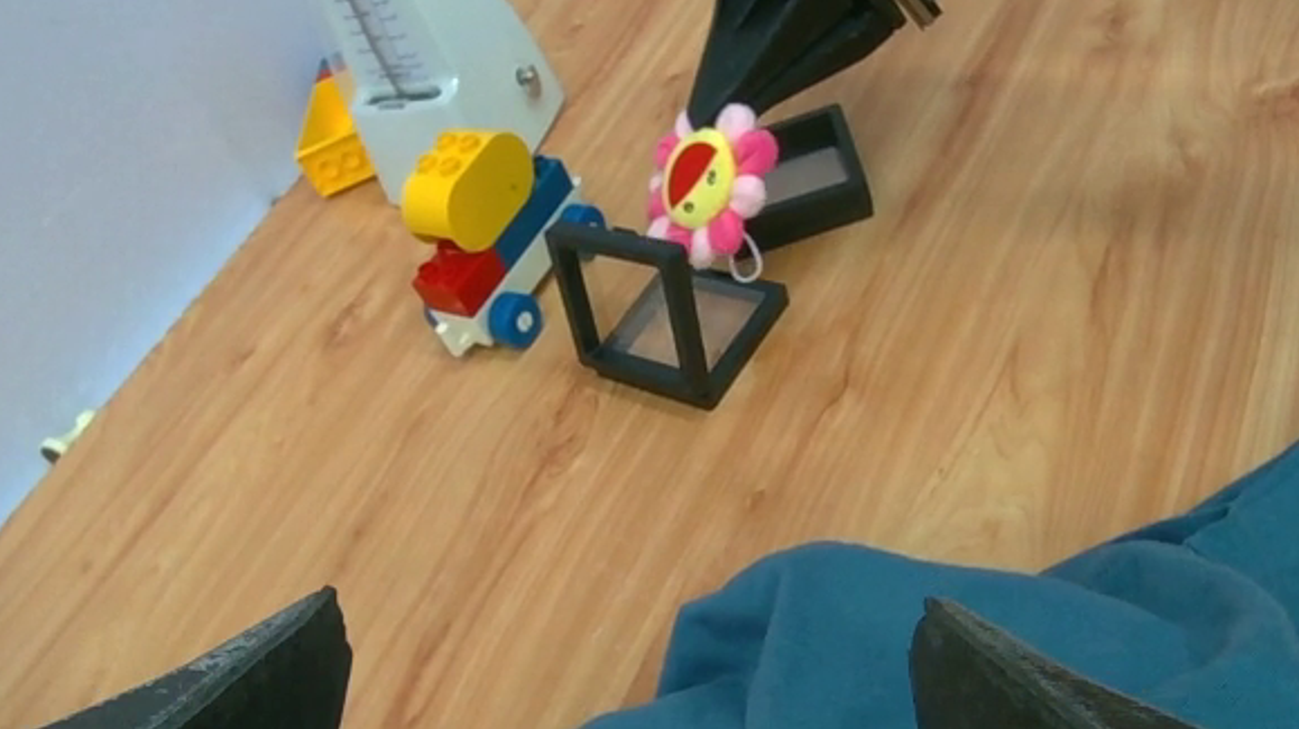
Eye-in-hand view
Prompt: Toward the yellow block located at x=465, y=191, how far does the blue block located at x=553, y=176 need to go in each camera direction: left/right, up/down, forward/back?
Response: left by 3.6 centimetres, then down by 2.2 centimetres, then back by 4.4 centimetres

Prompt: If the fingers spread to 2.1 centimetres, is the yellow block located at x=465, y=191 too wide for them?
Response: yes

